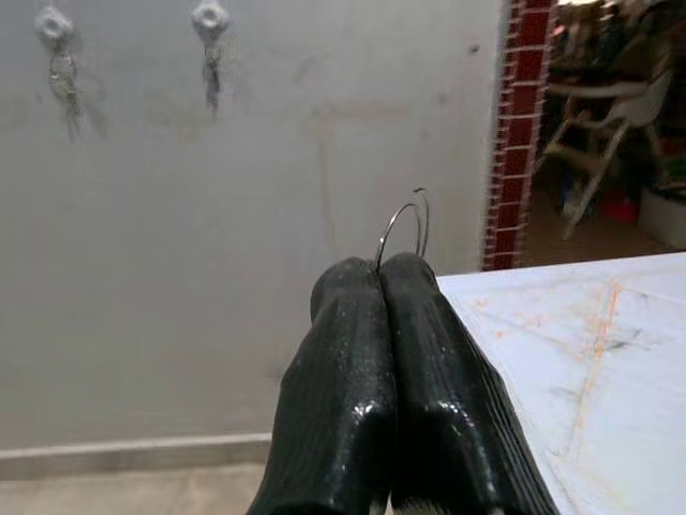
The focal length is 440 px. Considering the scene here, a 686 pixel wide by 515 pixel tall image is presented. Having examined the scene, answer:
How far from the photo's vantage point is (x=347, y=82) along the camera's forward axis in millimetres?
719

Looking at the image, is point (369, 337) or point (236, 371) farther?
point (236, 371)

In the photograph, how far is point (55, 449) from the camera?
1025mm

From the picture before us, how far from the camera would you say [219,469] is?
3.419ft

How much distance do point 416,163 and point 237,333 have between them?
49.7 cm

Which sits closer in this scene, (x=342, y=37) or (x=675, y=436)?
(x=675, y=436)

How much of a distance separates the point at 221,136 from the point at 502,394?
75.4 cm

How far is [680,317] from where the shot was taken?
1.132 ft

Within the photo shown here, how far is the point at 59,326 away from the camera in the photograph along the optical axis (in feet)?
2.925

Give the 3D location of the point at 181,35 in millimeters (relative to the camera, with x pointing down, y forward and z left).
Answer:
(-335, 674, 251)

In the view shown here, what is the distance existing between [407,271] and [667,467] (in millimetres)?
244

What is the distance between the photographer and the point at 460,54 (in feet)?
2.302

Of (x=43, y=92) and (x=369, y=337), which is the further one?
(x=43, y=92)

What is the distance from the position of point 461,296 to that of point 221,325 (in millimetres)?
636

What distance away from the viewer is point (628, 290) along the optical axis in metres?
0.380

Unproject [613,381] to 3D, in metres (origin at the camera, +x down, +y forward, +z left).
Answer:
(0.087, 0.288, -0.181)

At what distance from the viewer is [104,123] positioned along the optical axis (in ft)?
2.389
